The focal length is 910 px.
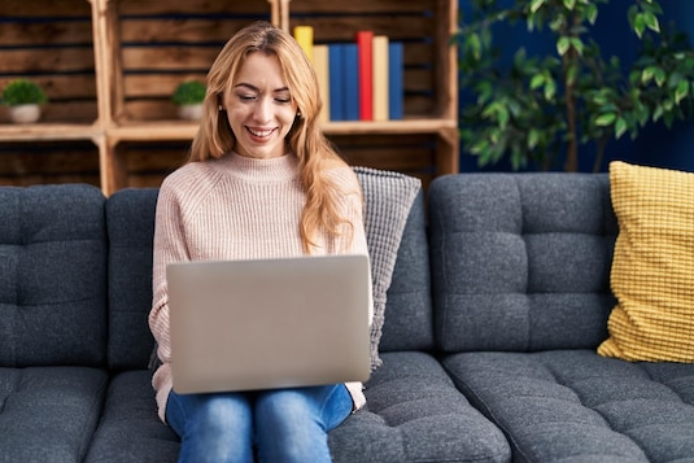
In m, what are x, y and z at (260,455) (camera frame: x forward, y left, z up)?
(1.42, 0.14, -0.35)

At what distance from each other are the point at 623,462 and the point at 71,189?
125 cm

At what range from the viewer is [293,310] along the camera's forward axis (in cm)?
136

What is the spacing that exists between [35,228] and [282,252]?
58 cm

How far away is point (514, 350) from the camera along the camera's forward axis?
200 cm

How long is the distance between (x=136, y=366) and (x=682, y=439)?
42.3 inches

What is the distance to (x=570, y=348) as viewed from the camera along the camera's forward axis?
6.59 ft

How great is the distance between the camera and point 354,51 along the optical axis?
9.55 ft

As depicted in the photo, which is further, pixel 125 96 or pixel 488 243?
pixel 125 96

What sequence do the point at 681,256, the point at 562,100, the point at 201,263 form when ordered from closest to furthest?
the point at 201,263 < the point at 681,256 < the point at 562,100

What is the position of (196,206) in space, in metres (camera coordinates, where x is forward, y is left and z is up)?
(1.73, 0.29, 0.05)

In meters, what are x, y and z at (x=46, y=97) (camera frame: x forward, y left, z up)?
(3.06, 1.01, 0.45)

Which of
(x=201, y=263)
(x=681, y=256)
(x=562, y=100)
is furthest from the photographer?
(x=562, y=100)

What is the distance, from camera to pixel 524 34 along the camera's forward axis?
3309mm

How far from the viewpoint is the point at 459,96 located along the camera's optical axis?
3.34 metres

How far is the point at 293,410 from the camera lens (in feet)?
4.68

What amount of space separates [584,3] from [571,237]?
0.96m

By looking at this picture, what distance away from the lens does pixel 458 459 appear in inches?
59.6

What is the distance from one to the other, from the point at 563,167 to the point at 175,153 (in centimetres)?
143

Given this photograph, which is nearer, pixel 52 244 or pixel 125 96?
pixel 52 244

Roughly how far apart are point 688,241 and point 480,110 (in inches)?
49.0

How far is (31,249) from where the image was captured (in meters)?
1.92

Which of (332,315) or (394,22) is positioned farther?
(394,22)
